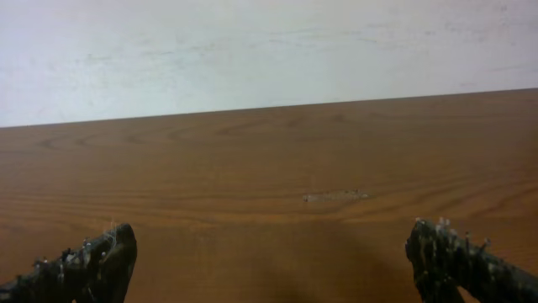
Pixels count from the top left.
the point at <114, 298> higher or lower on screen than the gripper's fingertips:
Lower.
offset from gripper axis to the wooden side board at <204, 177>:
9.7 centimetres left, 13.9 centimetres down.
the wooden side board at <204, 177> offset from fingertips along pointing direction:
29.0 centimetres.
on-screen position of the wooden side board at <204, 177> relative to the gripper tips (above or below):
Above.
